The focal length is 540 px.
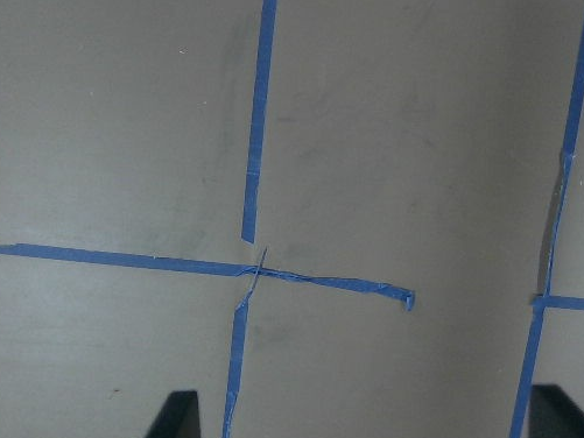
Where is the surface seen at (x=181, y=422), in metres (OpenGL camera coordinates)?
(-0.026, -0.048, -0.130)

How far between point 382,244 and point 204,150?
0.502 ft

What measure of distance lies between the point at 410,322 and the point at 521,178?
0.463ft

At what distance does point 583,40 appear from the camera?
388 mm

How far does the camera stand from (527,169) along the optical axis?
406 millimetres

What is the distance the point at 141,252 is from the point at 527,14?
0.34 meters

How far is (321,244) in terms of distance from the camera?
1.374 feet

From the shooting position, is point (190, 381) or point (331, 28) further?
point (190, 381)

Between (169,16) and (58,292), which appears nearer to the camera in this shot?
(169,16)

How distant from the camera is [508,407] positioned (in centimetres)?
44.3

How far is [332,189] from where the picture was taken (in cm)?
41.1

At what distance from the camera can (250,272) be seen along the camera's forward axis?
0.42 metres

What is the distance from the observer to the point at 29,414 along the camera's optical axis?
449 mm

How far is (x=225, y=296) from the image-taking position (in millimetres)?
428

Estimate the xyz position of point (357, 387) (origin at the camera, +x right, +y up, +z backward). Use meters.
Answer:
(0.053, -0.136, -0.441)

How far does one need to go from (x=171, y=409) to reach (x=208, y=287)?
0.960 feet

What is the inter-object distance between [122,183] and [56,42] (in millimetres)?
110

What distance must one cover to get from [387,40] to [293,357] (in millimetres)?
255

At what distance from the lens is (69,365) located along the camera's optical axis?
44.0 cm

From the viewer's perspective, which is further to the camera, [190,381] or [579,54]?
[190,381]

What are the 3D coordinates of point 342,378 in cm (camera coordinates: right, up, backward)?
(4.1, -12.8, -44.0)
